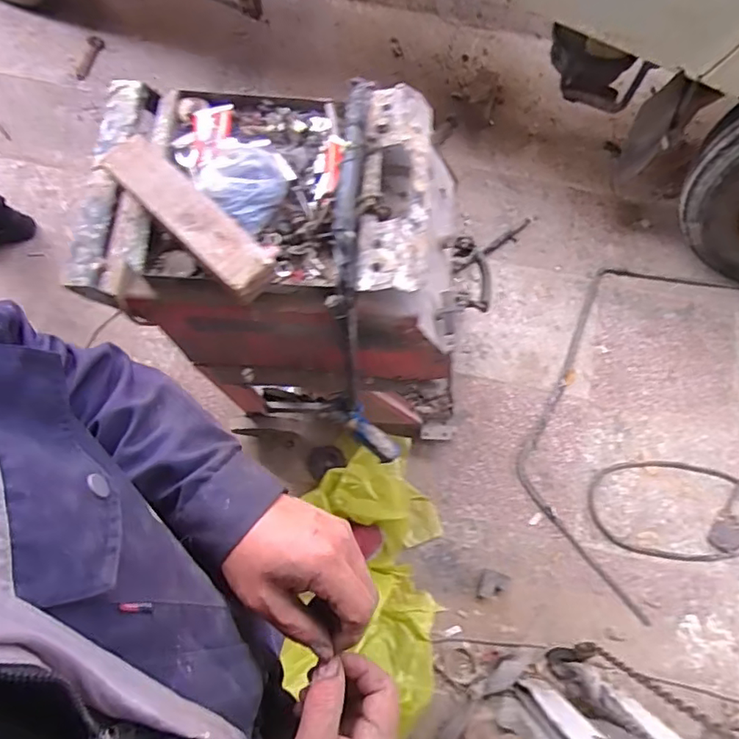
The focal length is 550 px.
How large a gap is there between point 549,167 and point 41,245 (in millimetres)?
1684

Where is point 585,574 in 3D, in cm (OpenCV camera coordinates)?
(57.1, 54.0, 145.3)

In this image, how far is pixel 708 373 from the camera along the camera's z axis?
161.6 cm

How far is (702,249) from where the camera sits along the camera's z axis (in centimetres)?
161.7

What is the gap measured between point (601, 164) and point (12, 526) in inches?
78.37

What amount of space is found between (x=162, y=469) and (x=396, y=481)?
105.5 cm

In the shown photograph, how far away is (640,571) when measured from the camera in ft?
4.752

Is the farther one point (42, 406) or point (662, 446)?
point (662, 446)

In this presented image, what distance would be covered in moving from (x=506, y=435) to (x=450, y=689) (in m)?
0.661

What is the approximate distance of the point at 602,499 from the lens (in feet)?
4.927

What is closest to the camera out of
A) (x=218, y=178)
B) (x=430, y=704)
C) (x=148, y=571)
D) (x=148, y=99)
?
(x=148, y=571)

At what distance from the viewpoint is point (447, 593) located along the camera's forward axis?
4.676ft

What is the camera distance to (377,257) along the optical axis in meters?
0.710

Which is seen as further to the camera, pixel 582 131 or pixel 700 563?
pixel 582 131

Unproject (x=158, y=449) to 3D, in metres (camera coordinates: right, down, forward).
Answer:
(-0.159, 0.060, 0.414)

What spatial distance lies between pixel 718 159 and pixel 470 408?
0.894 metres

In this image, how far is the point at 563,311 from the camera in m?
1.658

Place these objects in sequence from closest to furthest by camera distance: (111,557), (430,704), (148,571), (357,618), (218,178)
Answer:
(111,557)
(148,571)
(357,618)
(218,178)
(430,704)

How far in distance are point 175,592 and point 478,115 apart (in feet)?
6.459

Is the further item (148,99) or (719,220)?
(719,220)

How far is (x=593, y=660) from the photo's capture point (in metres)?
1.392

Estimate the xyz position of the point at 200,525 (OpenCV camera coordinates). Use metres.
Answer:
(-0.123, 0.114, 0.401)

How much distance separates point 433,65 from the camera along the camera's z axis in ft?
6.888
